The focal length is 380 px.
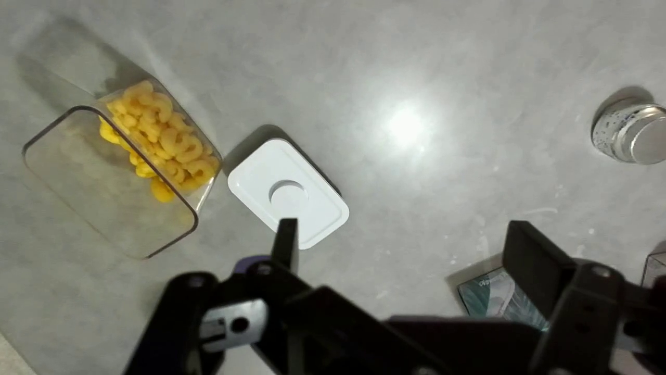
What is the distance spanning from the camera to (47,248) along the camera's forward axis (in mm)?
596

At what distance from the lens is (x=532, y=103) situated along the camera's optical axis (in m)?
0.510

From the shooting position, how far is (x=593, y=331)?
0.274ft

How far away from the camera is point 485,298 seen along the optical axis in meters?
0.602

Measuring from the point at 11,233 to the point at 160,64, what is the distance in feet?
1.219

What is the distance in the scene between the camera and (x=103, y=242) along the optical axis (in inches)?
23.29

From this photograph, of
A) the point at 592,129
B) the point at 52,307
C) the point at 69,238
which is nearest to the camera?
the point at 592,129

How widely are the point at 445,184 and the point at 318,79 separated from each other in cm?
23.7

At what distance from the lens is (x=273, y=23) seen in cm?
45.2

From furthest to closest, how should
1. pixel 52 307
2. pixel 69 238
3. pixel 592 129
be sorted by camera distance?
1. pixel 52 307
2. pixel 69 238
3. pixel 592 129

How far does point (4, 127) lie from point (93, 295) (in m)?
0.294

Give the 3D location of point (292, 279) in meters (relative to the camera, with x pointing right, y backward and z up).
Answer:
(-0.012, -0.110, -0.026)

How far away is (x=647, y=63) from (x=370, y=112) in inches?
14.24

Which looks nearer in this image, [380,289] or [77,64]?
[77,64]

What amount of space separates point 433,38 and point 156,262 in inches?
20.62

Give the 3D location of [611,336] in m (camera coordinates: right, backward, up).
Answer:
(0.060, -0.083, -0.032)

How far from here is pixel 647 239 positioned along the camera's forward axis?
0.621 m

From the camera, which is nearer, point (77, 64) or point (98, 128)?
point (77, 64)

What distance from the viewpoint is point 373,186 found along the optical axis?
55.5 centimetres

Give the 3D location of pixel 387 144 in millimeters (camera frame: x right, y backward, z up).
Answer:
(73, -527, 63)

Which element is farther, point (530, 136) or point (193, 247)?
point (193, 247)

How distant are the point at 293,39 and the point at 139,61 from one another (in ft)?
0.626

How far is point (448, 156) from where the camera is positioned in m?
0.540
